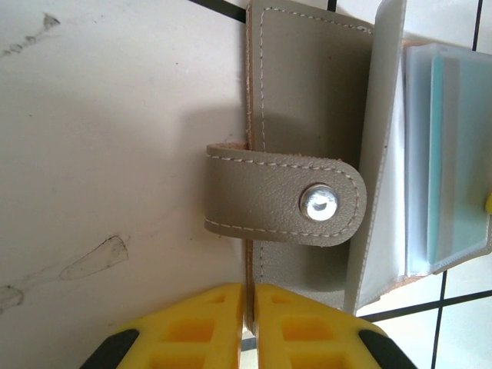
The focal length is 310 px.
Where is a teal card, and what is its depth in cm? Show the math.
Pixel: (461, 153)
Endpoints: (457, 257), (463, 55)
Size in pixels = sqrt((463 - 457)^2 + (257 - 55)^2) = 202 px
True size ≈ 9.0 cm
Distance = focal length * true size / size in pixels = 310 * 9.0 / 202 = 13.8 cm
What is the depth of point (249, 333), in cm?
9.6
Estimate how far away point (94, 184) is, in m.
0.071
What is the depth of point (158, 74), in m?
0.077
